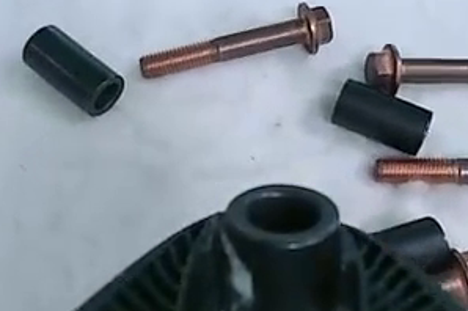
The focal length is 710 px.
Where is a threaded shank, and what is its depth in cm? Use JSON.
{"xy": [198, 54], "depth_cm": 26.0}
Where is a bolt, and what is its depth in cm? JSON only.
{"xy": [310, 30], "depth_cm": 26.4}
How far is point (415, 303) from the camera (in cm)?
10.6
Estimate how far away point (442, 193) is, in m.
0.251
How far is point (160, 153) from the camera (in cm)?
24.8
